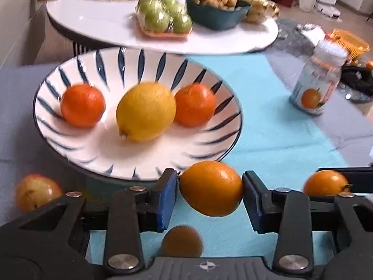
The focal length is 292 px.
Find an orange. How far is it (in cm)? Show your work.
Location: (212, 188)
Edges: (208, 216), (212, 160)
Apparent size = sqrt((212 - 208)**2 + (216 - 160)**2) = 56 px
Actual size ~ 2.9 cm
Distance from the camera = focal length * actual size / apparent size = 292 * 2.9 / 56 = 15.1 cm
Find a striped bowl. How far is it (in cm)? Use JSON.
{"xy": [52, 128], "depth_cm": 21.1}
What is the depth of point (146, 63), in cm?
31.6
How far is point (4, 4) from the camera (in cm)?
54.7
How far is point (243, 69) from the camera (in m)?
0.406
